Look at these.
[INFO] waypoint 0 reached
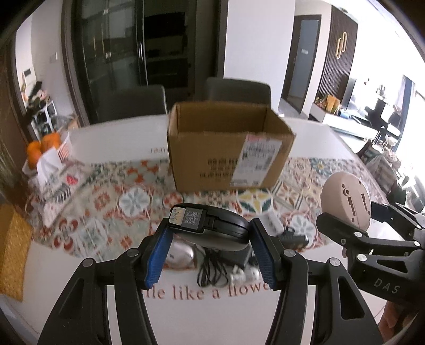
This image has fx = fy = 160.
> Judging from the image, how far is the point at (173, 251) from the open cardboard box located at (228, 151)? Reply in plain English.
Just about 196 mm.
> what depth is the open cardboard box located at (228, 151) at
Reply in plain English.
Approximately 286 mm.
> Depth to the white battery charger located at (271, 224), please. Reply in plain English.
It's roughly 293 mm from the lens.
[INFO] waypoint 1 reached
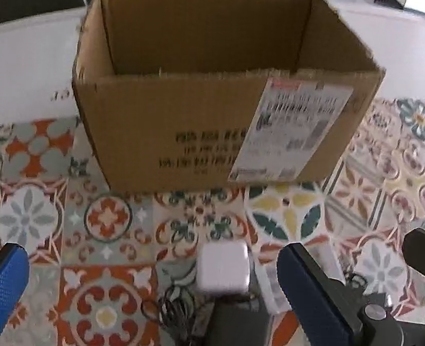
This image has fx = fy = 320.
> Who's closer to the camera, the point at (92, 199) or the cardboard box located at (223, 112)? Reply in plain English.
That's the cardboard box located at (223, 112).
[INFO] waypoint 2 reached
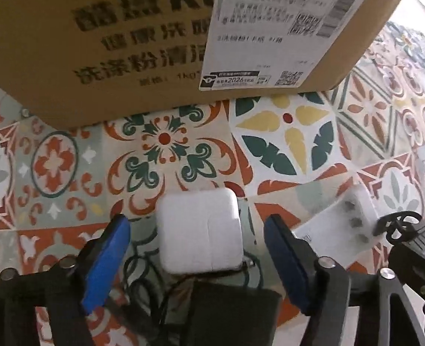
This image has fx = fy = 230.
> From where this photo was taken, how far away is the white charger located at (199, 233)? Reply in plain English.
Around 114 mm.
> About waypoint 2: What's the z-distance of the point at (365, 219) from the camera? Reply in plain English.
Approximately 129 mm.
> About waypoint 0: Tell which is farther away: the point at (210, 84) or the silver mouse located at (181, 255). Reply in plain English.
It's the point at (210, 84).
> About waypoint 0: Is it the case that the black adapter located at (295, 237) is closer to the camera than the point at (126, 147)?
Yes
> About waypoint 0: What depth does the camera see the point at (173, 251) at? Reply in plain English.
248 mm from the camera.
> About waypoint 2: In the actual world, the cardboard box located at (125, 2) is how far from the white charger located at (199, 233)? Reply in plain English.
110 mm or so.
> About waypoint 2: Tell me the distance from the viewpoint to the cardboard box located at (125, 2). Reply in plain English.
Depth: 63 mm.
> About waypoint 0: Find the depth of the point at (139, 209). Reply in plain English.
About 332 mm.
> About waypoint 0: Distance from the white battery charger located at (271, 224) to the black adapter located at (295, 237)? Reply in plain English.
Roughly 56 mm.
